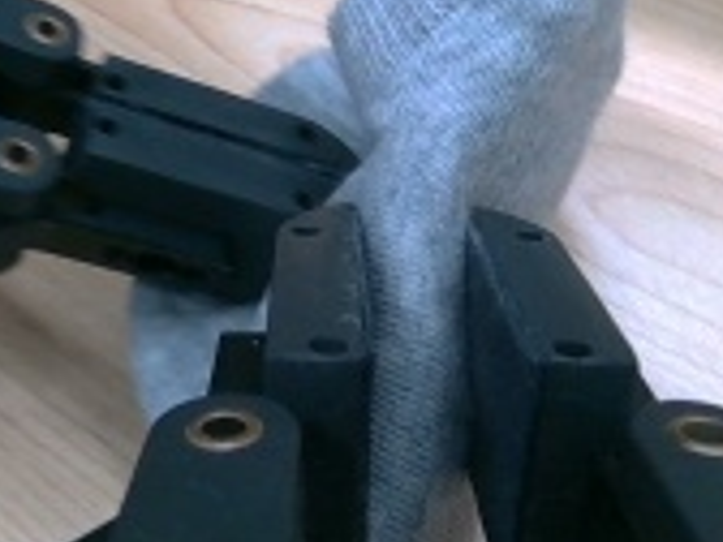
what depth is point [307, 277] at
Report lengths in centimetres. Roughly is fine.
8 cm from the camera.

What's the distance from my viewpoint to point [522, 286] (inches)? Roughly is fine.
I'd estimate 3 in.

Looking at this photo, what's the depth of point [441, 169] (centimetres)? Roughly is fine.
9 cm or so.

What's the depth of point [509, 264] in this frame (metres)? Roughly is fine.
0.08 m or so.

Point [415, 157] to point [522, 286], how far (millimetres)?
Around 19 mm.

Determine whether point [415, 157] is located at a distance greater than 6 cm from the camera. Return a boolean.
True

